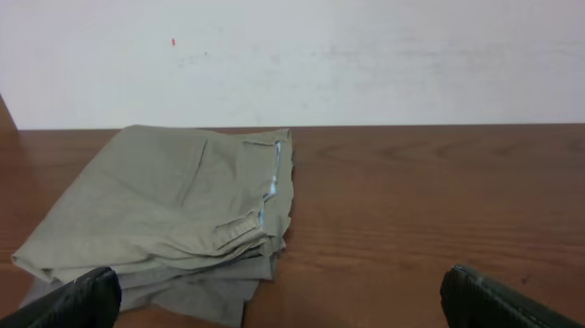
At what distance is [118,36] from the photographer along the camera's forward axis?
58.6cm

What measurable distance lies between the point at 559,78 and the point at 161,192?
719mm

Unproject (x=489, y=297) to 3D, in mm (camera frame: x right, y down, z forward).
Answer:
(43, 30, 77)

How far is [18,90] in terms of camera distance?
2.079 ft

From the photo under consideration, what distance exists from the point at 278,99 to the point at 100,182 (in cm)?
35.2

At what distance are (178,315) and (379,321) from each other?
198mm

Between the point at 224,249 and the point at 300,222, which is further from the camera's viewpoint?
the point at 300,222

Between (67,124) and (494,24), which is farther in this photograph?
(67,124)

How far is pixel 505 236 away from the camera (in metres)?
0.434

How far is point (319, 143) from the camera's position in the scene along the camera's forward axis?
62.4 cm

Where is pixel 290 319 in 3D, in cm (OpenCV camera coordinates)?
(-0.2, 15.3, 33.7)

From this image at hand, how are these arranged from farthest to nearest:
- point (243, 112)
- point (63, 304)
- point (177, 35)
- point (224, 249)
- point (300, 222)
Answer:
1. point (243, 112)
2. point (177, 35)
3. point (300, 222)
4. point (224, 249)
5. point (63, 304)

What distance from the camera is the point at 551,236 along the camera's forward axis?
0.434 metres

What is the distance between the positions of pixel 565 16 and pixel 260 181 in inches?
23.04

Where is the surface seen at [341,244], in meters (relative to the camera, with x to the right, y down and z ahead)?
(0.059, 0.098, 0.421)

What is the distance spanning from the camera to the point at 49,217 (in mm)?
366

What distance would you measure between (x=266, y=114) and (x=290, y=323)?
42.5 centimetres

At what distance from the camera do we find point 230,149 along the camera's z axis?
1.602 ft

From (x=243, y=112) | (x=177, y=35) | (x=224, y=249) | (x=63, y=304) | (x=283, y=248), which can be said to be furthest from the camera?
(x=243, y=112)

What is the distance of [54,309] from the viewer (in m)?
0.068

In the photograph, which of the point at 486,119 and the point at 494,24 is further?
the point at 486,119

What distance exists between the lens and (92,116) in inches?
26.24

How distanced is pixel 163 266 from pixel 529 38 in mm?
682
